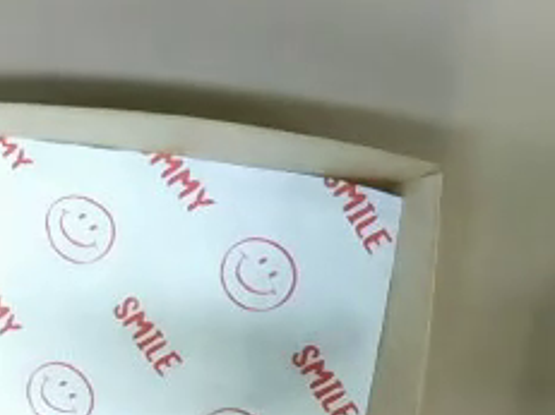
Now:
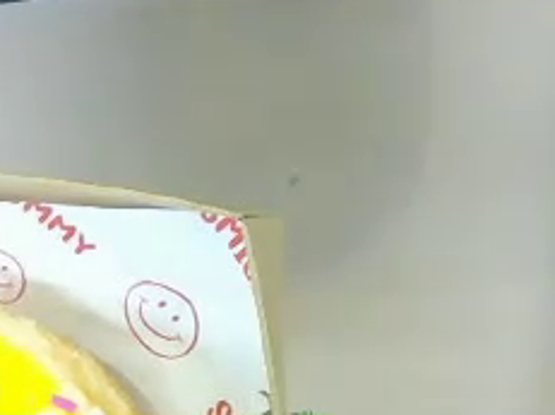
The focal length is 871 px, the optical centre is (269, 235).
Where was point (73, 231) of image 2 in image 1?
moved
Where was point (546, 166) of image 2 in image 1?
[518, 329]
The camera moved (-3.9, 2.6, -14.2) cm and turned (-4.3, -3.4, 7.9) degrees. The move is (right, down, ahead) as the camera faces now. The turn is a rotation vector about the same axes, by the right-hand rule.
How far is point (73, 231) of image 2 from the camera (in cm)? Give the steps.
Match in image 1: it moved, so can't triangulate
Estimated depth: about 15.4 cm
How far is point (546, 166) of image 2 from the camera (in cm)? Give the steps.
Match in image 1: (518, 329)
Lens distortion: too large to triangulate
Estimated depth: about 34.3 cm
